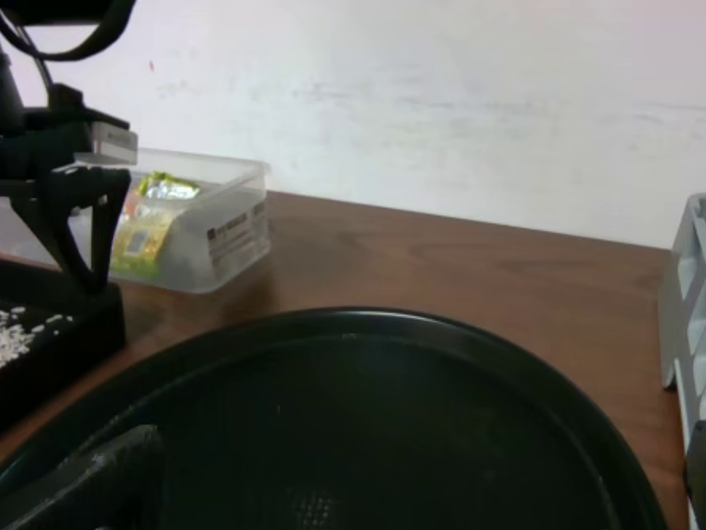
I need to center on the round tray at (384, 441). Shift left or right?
Left.
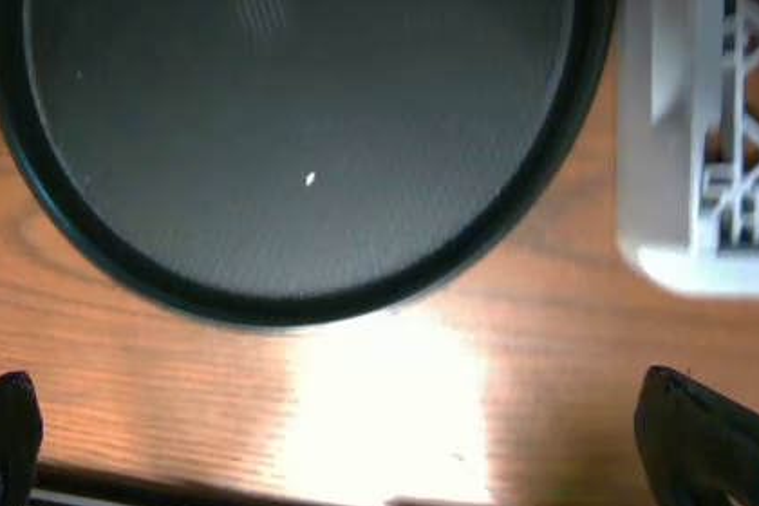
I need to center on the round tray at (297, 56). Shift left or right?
Left.
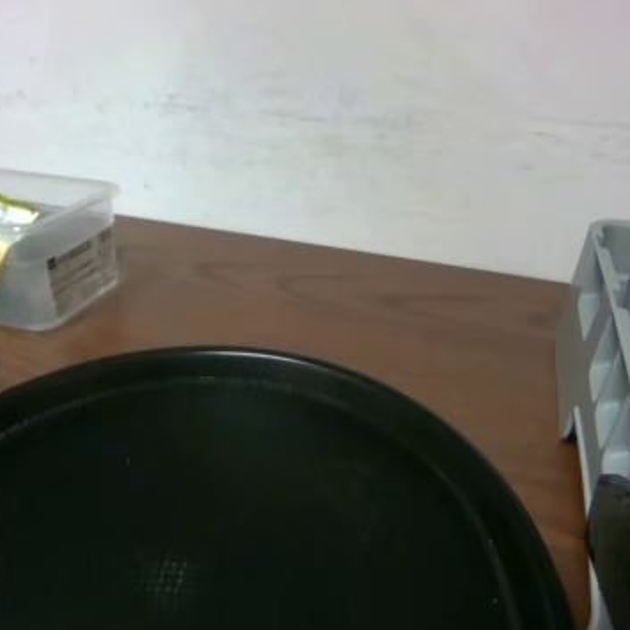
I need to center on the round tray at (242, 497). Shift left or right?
Left.
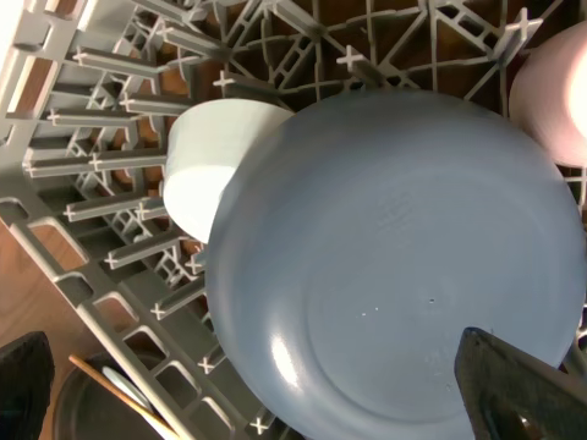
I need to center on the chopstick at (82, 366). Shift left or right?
Left.
